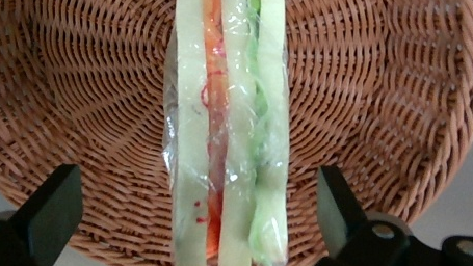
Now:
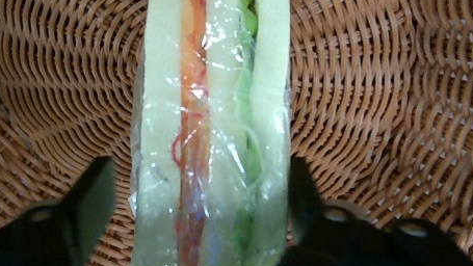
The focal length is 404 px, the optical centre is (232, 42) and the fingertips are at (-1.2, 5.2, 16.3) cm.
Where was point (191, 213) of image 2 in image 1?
[218, 136]
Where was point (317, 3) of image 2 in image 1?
out of view
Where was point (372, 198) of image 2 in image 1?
[360, 151]
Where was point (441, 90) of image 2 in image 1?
[408, 56]
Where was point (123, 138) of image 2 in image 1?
[151, 111]
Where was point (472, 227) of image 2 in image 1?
[435, 159]
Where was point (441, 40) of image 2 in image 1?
[405, 14]
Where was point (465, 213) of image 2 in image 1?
[430, 150]
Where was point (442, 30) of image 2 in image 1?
[405, 6]
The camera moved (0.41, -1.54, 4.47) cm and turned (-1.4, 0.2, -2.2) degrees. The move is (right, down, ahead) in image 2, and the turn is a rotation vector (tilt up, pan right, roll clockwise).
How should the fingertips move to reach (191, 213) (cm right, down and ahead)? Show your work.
In image 1: (218, 136)
Lens distortion: small
Corrected for the turn = (218, 136) rotated by (1.4, -0.2, 2.2) degrees = (213, 125)
Shift in y = 125 - 213 = -88 px
Pixels from centre = 125 - 42 = 83 px
Depth = (focal length × move down - pixels from centre × move ahead) / shift = (404 × (-1.54) - 83 × 4.47) / (-88) = (-622.16 - 371.01) / (-88) = -993.17 / (-88) = 11.3 cm
Right of the camera = (x - centre x) × depth / focal length = (191 - 232) × 11.3 / 404 = -1.1 cm
Down from the camera = (y - centre y) × depth / focal length = (213 - 42) × 11.3 / 404 = 4.8 cm
Offset = (right, down, depth) - fingertips = (-1.1, 4.8, 11.3) - (-1.2, 5.2, 16.3) = (0.1, -0.4, -5.0) cm
Between the fingers? maybe
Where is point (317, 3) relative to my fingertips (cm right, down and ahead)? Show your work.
In image 1: out of view, so can't triangulate
Estimated depth ≈ 17.8 cm
Right of the camera = (x - centre x) × depth / focal length = (317 - 232) × 17.8 / 404 = 3.7 cm
Down from the camera = (y - centre y) × depth / focal length = (3 - 42) × 17.8 / 404 = -1.7 cm
Offset = (right, down, depth) - fingertips = (3.7, -1.7, 17.8) - (-1.2, 5.2, 16.3) = (4.9, -6.9, 1.5) cm
Between the fingers? no
